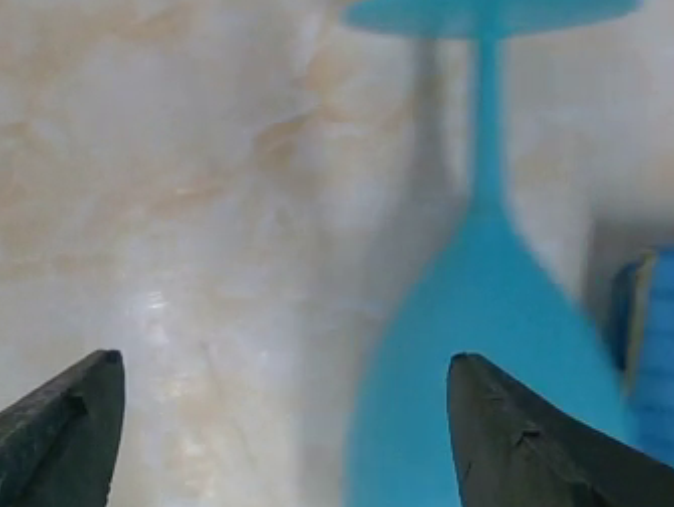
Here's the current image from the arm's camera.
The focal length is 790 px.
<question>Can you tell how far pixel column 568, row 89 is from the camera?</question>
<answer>About 24.6cm from the camera.</answer>
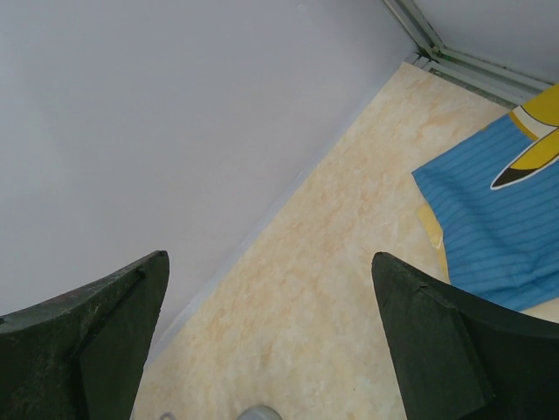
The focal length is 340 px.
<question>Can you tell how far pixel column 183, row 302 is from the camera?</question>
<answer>About 88.5cm from the camera.</answer>
